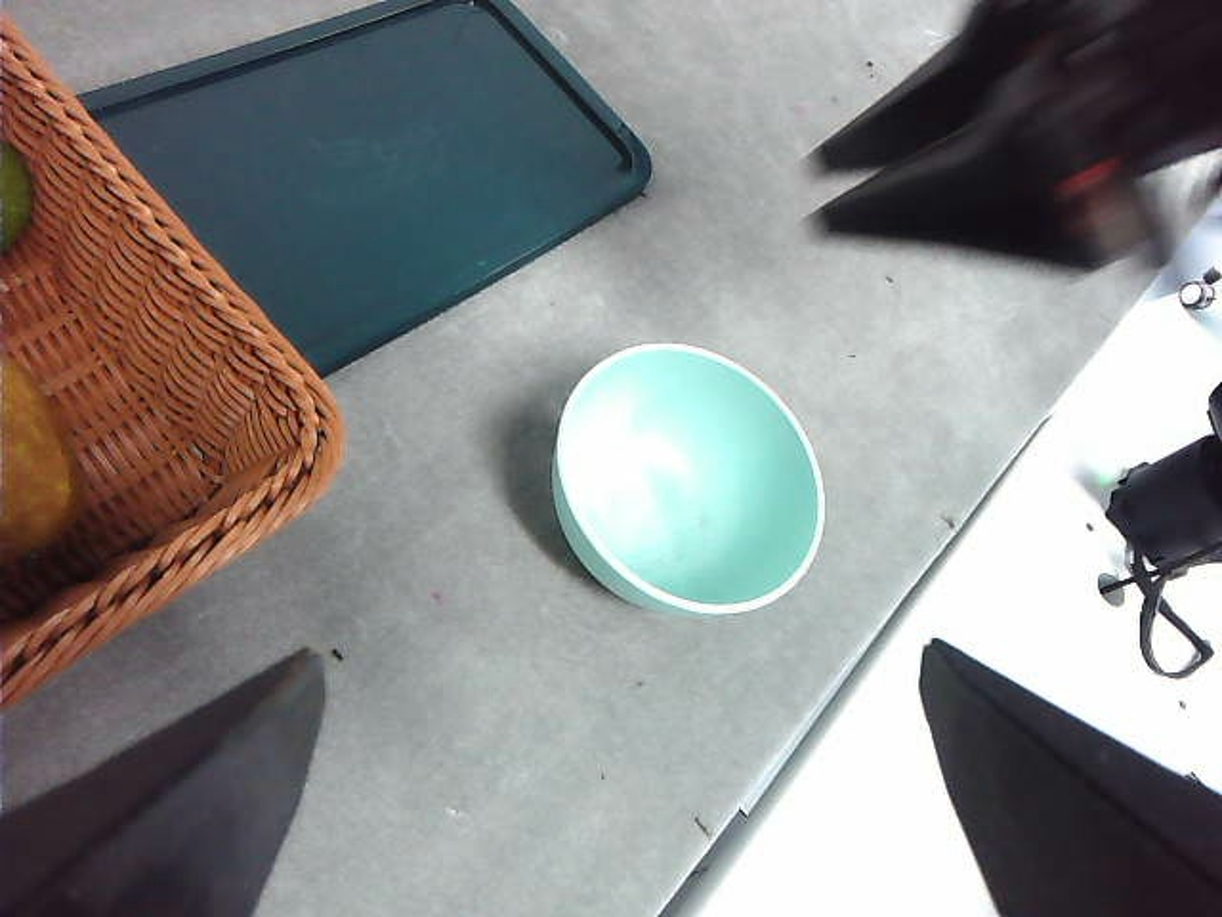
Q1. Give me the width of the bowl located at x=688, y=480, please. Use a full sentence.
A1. The real-world width of the bowl located at x=688, y=480 is close to 0.119 m.

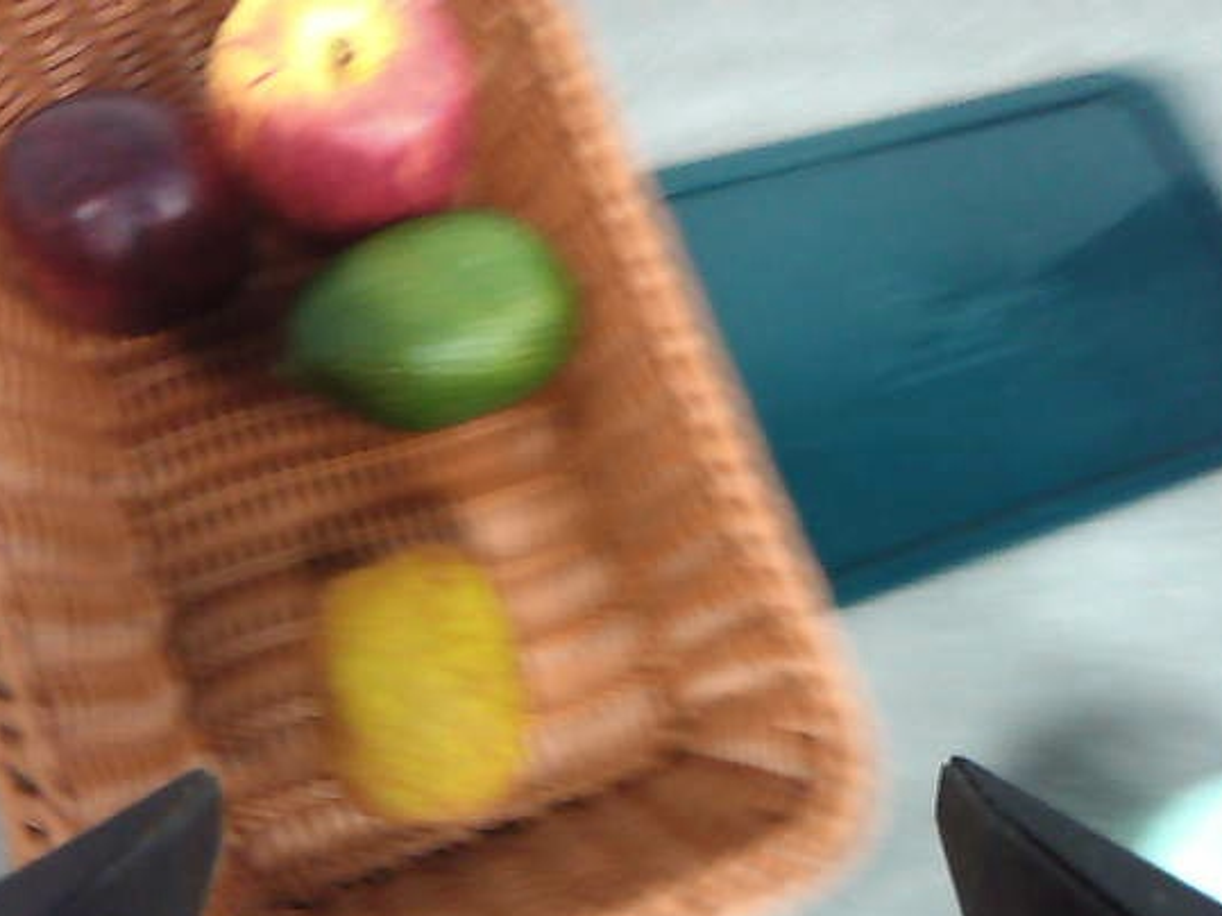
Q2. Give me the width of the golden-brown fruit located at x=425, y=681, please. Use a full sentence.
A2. The real-world width of the golden-brown fruit located at x=425, y=681 is close to 0.047 m.

